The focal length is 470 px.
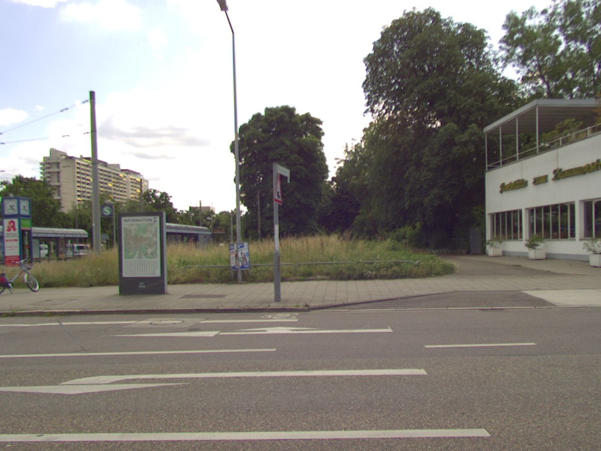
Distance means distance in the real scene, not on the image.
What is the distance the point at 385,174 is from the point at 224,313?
25.4 m

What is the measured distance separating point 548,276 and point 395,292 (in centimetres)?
594

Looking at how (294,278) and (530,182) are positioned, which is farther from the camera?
(530,182)

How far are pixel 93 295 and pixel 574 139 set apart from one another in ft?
64.2

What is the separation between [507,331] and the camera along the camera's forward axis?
7.30 m

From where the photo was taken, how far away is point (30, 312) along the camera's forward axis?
38.6 feet

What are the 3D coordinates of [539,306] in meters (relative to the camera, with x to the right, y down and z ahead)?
(5.32, 1.75, 10.36)

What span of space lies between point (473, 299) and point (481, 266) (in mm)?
9148

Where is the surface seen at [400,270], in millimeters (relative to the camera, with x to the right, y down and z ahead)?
(3340, 1461, 15652)

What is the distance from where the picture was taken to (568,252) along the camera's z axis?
64.4 feet

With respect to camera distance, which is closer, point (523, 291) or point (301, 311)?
point (301, 311)

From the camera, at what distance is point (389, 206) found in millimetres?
35804

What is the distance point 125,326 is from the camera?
935 cm

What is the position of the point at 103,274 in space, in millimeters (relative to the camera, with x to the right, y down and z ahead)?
(-7137, 1727, 16995)

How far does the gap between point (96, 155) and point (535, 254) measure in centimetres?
2181

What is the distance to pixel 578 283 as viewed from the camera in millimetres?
13592

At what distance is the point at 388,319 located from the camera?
9.36 metres

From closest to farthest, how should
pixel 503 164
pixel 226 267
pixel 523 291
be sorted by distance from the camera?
1. pixel 523 291
2. pixel 226 267
3. pixel 503 164

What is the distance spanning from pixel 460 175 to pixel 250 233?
1458 inches

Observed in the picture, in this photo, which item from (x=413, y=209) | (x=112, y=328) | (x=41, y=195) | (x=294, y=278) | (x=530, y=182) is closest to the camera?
(x=112, y=328)

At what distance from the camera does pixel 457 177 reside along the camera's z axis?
29310 mm

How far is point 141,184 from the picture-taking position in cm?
6296

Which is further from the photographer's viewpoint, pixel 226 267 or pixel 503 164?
pixel 503 164
